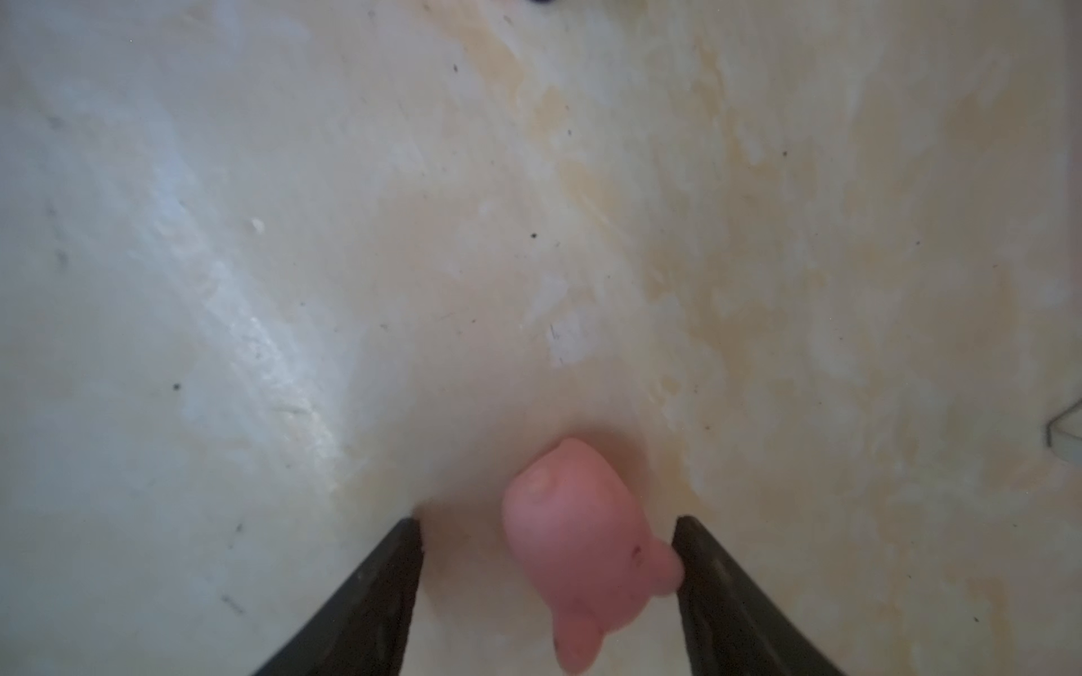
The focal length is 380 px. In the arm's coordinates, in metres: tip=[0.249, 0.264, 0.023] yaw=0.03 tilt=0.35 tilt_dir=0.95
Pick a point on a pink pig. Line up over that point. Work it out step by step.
Pink pig: at (576, 544)
Spot straight below the gripper: (542, 537)
Offset right in the image ≈ 0.004 m
Offset up in the image ≈ 0.008 m
Image right, in the arm's axes = (cos(yaw), sin(yaw)) = (cos(0.03), sin(0.03)) = (1.000, 0.030)
Image up, in the arm's axes = (-sin(yaw), cos(yaw)) = (-0.030, 1.000)
Move = offset right × image right + offset up × image up = 0.004 × (1.000, 0.030) + 0.008 × (-0.030, 1.000) = (0.004, 0.008) m
Goal = tip + move = (0.249, 0.264) + (0.004, 0.008) = (0.253, 0.272) m
Distance to move = √(0.004² + 0.008²) = 0.009 m
Already lined up (within 0.02 m)? 0.009 < 0.02, so yes
